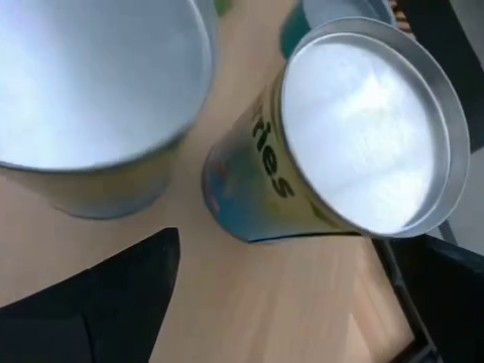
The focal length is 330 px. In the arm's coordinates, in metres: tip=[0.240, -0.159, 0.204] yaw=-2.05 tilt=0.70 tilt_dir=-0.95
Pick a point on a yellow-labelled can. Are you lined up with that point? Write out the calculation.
Yellow-labelled can: pixel (365, 151)
Where the gripper would land if lowered straight down: (294, 240)
Offset right in the picture ≈ 0.009 m
Offset up in the picture ≈ 0.023 m
Picture right, in the arm's axes = (cos(yaw), sin(yaw)) = (cos(-2.05), sin(-2.05)) = (-0.461, -0.887)
Picture up, in the arm's axes = (-sin(yaw), cos(yaw)) = (0.887, -0.461)
Move = offset right × picture right + offset up × picture up = 0.009 × (-0.461, -0.887) + 0.023 × (0.887, -0.461) = (0.016, -0.019) m
Goal = tip + move = (0.240, -0.159) + (0.016, -0.019) = (0.256, -0.178) m
Distance to move = √(0.016² + (-0.019)²) = 0.025 m
Lined up (within 0.02 m)? 0.025 ≥ 0.02, so no
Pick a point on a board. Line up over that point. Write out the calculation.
Board: pixel (243, 282)
Where the gripper would land if lowered straight down: (294, 240)
Offset right in the picture ≈ 0.005 m, after correcting for the viewing angle (in raw pixels, the point is left of the landing spot)
Offset up in the picture ≈ -0.016 m
Picture right, in the arm's axes = (cos(yaw), sin(yaw)) = (cos(-2.05), sin(-2.05)) = (-0.461, -0.887)
Picture up, in the arm's axes = (-sin(yaw), cos(yaw)) = (0.887, -0.461)
Move = offset right × picture right + offset up × picture up = 0.005 × (-0.461, -0.887) + (-0.016) × (0.887, -0.461) = (-0.016, 0.003) m
Goal = tip + move = (0.240, -0.159) + (-0.016, 0.003) = (0.224, -0.156) m
Distance to move = √((-0.016)² + 0.003²) = 0.016 m
Lined up already (within 0.02 m)? 0.016 < 0.02, so yes
